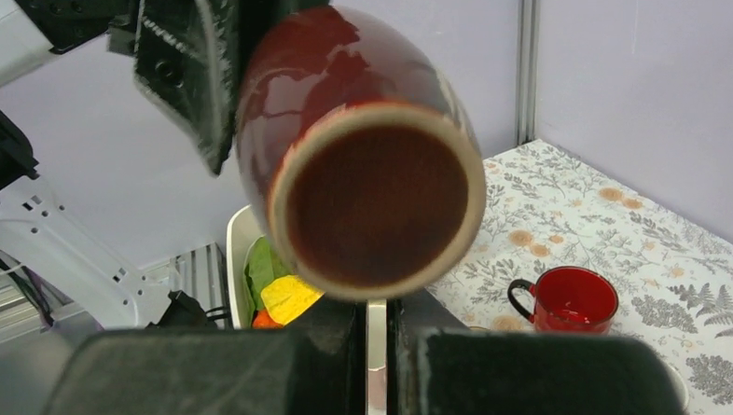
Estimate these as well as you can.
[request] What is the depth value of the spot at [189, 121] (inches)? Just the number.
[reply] 5.5
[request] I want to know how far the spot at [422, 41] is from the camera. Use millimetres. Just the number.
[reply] 752
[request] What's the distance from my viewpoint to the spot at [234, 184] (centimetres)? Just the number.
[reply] 77.9
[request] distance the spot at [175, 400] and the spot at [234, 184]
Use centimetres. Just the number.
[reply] 78.7
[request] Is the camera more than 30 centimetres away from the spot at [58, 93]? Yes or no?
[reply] yes
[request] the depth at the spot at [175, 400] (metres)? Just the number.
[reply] 0.031
